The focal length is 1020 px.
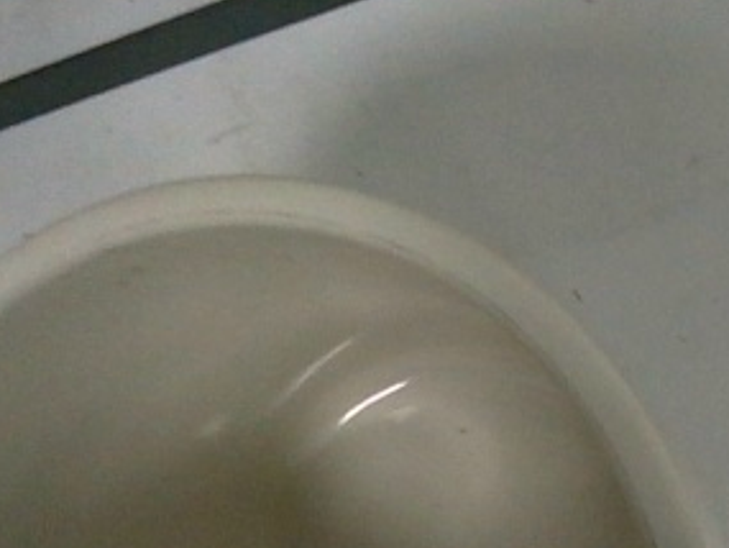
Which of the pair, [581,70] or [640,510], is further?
[581,70]

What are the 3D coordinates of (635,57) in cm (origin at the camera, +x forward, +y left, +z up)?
(17.9, -4.8, 3.9)

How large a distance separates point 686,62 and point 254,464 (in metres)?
0.101

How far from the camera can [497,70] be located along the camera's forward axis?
7.44 inches

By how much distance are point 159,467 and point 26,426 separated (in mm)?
27

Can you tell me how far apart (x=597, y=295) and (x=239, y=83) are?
84 mm

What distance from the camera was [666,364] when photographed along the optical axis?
6.54 inches

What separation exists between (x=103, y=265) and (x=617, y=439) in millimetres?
56

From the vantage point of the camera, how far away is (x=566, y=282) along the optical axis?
17.6 centimetres

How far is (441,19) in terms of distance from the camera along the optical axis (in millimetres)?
196

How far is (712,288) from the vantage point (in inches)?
6.52

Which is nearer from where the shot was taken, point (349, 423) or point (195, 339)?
point (195, 339)

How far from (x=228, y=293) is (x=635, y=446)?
5.9 cm

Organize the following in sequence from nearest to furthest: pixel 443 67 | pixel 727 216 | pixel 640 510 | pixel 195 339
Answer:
pixel 640 510 → pixel 195 339 → pixel 727 216 → pixel 443 67

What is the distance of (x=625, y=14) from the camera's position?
18.2 cm

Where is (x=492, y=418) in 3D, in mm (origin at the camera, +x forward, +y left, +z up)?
(168, -21, -24)

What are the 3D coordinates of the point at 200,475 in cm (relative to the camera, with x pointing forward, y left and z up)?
(15.5, 2.4, -3.0)

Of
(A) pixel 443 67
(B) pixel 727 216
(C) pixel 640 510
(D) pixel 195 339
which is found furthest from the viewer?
(A) pixel 443 67

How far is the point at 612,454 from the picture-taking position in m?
0.083

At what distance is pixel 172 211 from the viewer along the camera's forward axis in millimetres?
104

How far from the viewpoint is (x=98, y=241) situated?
10.7 cm

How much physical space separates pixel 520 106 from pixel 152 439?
89 mm
